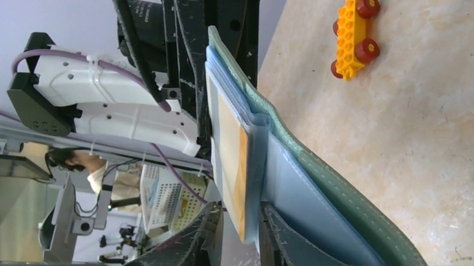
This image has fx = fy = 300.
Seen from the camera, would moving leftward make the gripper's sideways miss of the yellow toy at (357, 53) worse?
yes
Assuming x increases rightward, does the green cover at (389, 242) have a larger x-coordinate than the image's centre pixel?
yes
